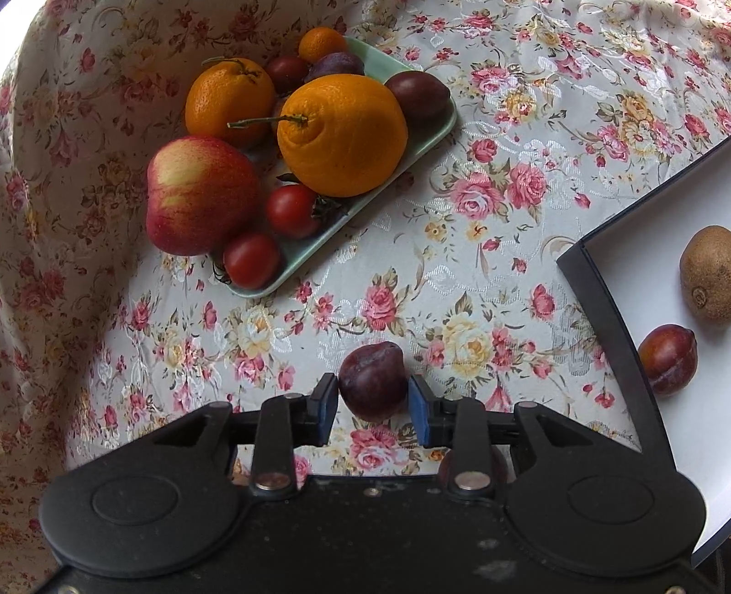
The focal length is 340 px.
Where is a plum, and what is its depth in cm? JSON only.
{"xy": [371, 378], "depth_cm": 12.5}
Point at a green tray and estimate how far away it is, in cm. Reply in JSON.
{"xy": [382, 66], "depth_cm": 20.5}
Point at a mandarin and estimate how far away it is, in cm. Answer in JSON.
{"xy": [234, 89], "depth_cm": 16.6}
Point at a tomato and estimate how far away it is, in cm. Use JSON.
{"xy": [252, 258], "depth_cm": 18.2}
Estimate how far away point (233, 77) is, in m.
0.164
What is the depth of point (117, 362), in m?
0.237
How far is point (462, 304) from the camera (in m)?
0.174
